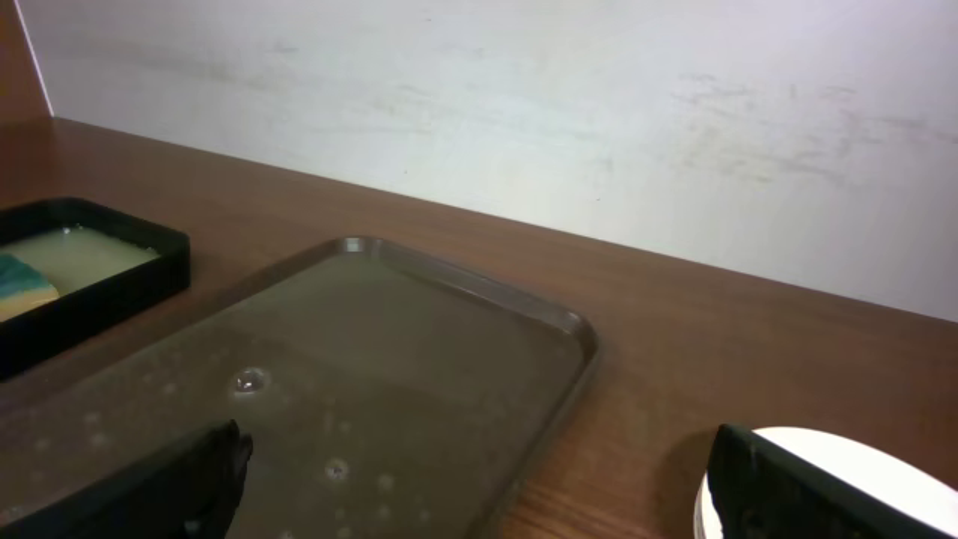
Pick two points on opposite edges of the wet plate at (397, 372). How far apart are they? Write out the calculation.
Real span: about 35.6 cm
Edge pixels: (70, 390), (580, 386)
Span in pixels = sqrt((580 - 70)^2 + (390 - 386)^2) = 510 px
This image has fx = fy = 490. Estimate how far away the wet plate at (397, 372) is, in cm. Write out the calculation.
Depth = focal length * real span / span in pixels = 490 * 35.6 / 510 = 34.2 cm
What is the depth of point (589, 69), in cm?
54.8
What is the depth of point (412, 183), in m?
0.692
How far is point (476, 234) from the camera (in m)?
0.608
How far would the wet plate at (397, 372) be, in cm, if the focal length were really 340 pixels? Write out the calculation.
Depth = focal length * real span / span in pixels = 340 * 35.6 / 510 = 23.7 cm
